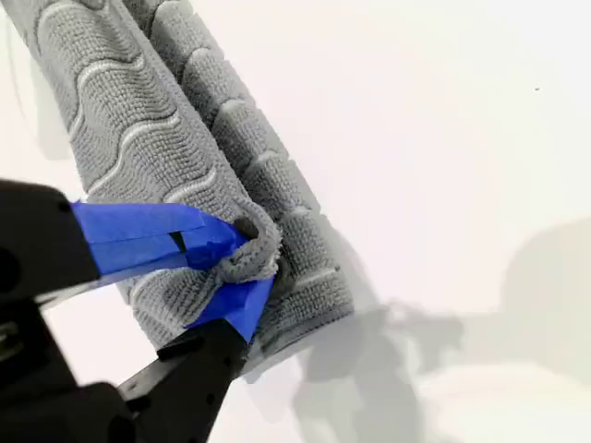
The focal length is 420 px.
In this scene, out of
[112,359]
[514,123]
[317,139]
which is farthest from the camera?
[112,359]

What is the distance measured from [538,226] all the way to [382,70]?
2.88 inches

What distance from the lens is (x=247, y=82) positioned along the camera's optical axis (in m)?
0.174

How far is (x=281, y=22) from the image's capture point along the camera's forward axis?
0.161 metres

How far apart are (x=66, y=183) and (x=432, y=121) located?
0.210m

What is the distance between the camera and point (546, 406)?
14.4cm

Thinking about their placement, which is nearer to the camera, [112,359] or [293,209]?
[293,209]

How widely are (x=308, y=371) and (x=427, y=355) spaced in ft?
0.180

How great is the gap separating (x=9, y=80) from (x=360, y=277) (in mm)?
243

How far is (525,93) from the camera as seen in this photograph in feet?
0.418

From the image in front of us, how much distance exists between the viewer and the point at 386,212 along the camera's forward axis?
0.157 meters

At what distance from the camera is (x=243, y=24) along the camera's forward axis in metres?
0.169

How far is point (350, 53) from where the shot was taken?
0.150 metres

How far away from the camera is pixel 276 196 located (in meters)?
0.167

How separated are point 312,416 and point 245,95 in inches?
5.80

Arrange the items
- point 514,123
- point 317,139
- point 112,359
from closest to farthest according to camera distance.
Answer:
point 514,123, point 317,139, point 112,359

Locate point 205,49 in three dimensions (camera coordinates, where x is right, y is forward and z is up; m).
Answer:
(-0.040, 0.178, 0.073)

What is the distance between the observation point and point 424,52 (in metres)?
0.138

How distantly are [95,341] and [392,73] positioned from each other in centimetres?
20.9

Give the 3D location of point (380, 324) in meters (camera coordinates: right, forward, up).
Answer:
(0.033, 0.168, -0.042)

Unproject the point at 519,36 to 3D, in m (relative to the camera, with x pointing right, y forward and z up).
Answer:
(0.066, 0.126, 0.055)

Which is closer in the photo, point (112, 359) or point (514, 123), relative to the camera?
point (514, 123)

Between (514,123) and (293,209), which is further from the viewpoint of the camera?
(293,209)
